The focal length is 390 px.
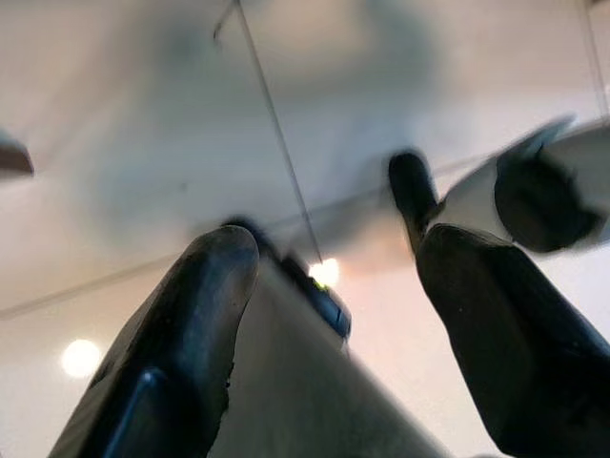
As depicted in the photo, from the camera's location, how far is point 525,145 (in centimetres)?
32.1

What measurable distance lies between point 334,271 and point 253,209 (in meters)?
0.17

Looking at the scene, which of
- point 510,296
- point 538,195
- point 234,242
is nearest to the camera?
point 510,296

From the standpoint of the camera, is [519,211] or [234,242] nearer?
[234,242]

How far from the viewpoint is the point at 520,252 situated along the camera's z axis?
0.250 ft

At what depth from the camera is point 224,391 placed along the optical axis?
0.07 meters

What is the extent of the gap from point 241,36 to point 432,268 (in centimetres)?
60.9

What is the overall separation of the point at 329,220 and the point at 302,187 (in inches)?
2.78

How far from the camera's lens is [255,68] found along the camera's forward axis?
2.004ft

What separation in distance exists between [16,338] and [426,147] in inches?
27.74

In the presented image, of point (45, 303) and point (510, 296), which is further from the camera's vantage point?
point (45, 303)

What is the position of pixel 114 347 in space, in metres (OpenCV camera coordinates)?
(-0.032, 0.020, 0.063)

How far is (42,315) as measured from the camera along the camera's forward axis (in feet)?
1.84

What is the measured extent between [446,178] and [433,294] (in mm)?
627

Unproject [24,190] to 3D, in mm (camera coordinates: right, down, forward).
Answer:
(-409, -54, 550)

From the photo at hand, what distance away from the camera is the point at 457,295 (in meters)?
0.09

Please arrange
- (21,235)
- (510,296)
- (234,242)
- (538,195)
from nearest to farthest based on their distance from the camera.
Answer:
1. (510,296)
2. (234,242)
3. (538,195)
4. (21,235)

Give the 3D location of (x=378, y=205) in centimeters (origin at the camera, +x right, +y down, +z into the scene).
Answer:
(11.7, -3.8, 66.0)

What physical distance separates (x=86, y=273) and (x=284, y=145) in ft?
1.17

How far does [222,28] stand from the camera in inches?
23.63

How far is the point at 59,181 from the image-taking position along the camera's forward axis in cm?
56.0

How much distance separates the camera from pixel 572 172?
0.28m

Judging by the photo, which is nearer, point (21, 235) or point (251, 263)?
point (251, 263)
